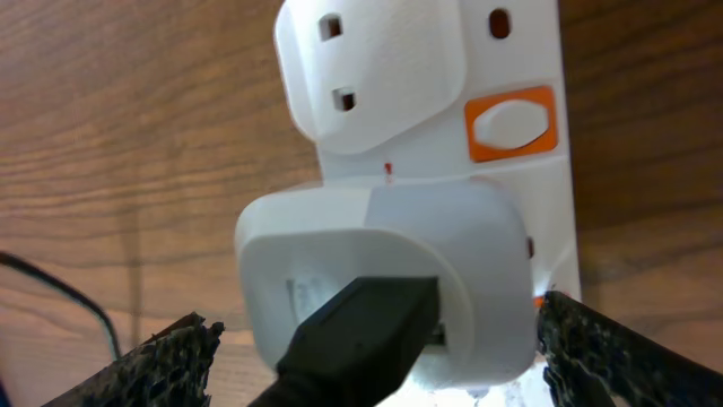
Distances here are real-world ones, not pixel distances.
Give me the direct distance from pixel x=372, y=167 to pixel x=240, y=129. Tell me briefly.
Straight-line distance, pixel x=372, y=167 to pixel x=240, y=129: 2.8 inches.

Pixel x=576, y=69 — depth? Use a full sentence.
Seen from the camera, pixel x=576, y=69 lies at a depth of 3.9 inches.

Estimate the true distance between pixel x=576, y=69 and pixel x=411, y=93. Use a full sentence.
The direct distance between pixel x=576, y=69 and pixel x=411, y=93 works out to 1.9 inches.

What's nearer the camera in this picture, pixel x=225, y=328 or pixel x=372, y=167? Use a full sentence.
Comparing pixel x=225, y=328 and pixel x=372, y=167, the smaller distance from the camera belongs to pixel x=372, y=167.

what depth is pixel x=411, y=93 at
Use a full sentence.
From where the picture was taken, pixel x=411, y=93 is about 3.5 inches away.

